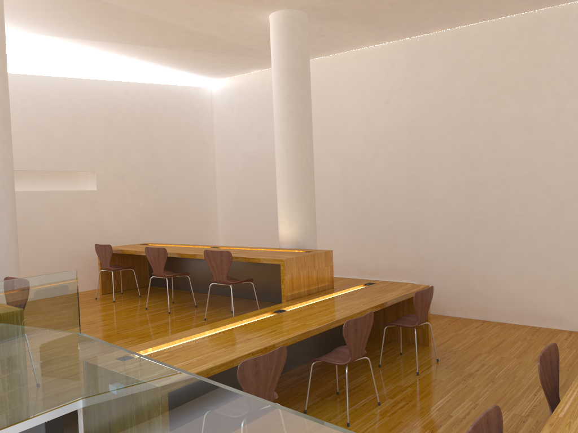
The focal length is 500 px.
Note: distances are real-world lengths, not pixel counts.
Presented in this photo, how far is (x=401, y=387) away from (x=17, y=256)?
348cm

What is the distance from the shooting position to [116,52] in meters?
6.77

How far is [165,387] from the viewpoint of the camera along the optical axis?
2.32 metres

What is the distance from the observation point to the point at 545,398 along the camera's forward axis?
361 cm

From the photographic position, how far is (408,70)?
20.7 feet

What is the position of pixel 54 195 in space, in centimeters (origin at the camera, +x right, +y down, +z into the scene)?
(-307, -28, 655)

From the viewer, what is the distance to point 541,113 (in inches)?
212

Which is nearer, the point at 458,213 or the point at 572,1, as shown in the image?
the point at 572,1

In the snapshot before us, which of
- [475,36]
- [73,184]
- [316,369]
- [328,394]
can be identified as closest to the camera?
[328,394]

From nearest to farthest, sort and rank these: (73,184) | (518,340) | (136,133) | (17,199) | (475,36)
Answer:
1. (518,340)
2. (475,36)
3. (17,199)
4. (73,184)
5. (136,133)

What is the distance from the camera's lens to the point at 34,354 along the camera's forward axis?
109 inches

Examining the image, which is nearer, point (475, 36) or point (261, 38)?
point (475, 36)

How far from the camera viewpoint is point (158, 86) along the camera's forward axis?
25.7 ft

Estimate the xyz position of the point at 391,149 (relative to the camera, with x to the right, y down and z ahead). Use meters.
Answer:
(1.34, -0.87, 6.53)

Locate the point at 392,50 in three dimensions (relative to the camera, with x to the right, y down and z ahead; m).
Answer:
(1.33, -2.14, 6.44)

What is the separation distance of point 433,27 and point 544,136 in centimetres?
180

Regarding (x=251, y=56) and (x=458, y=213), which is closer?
(x=458, y=213)

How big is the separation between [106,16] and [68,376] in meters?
4.11

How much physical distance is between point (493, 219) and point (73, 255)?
5.36 m

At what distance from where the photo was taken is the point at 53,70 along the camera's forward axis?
21.9ft

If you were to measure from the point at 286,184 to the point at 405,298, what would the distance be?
1772 millimetres

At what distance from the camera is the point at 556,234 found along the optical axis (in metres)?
5.34

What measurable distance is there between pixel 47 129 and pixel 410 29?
474cm
